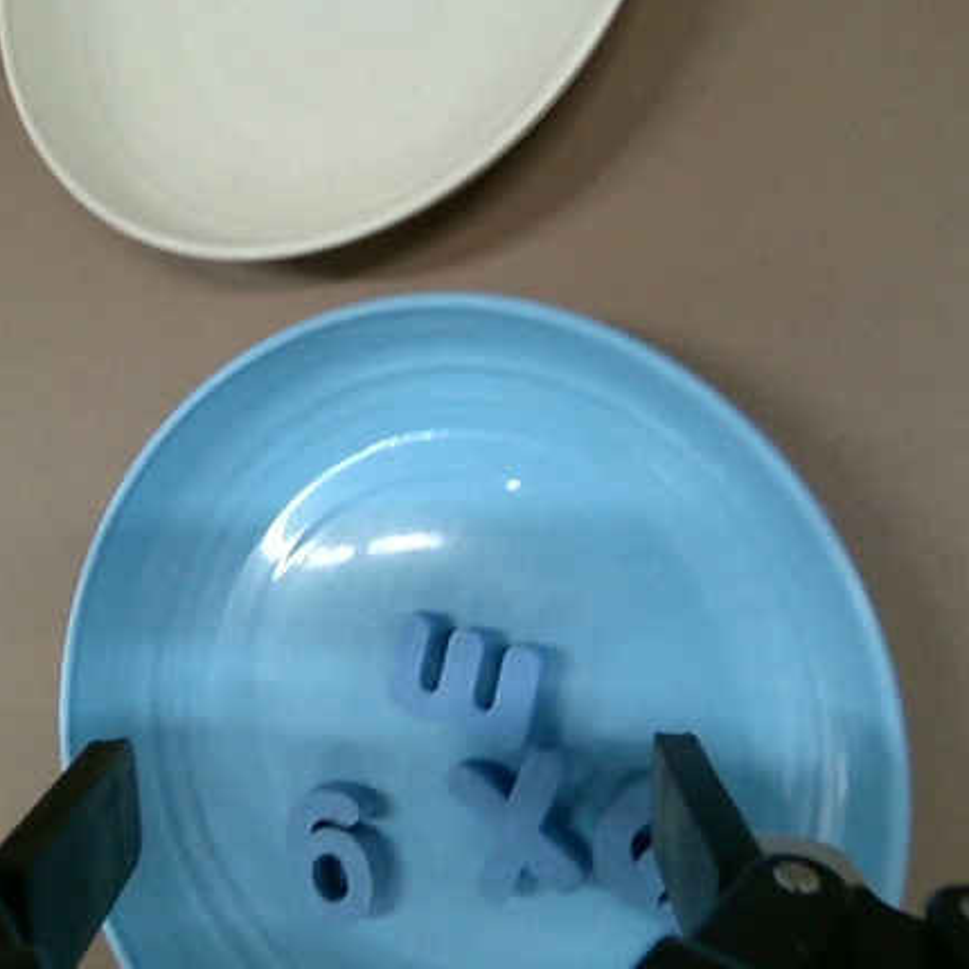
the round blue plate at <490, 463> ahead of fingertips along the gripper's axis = 2.2 in
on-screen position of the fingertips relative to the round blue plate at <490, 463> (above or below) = Below
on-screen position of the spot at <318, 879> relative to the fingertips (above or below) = Below
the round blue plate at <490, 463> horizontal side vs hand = Right
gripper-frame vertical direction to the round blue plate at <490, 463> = Up
